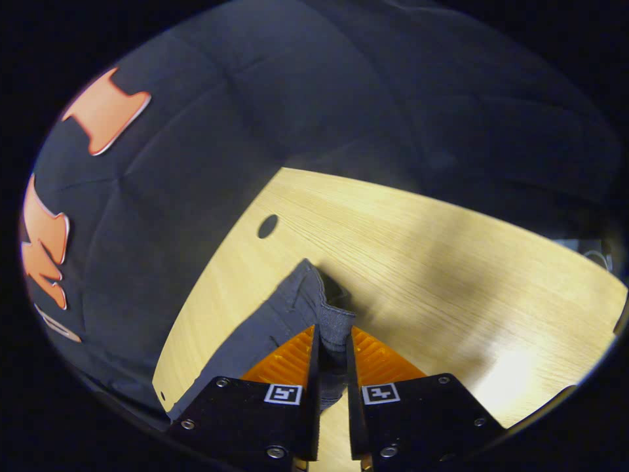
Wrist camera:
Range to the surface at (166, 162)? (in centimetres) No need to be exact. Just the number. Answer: 32
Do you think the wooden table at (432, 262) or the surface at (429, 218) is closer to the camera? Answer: wooden table at (432, 262)
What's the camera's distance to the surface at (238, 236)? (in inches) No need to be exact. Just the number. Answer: 16
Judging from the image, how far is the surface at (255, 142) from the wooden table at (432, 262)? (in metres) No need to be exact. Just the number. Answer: 0.45
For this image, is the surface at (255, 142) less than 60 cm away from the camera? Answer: yes
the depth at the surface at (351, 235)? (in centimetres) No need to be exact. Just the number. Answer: 24
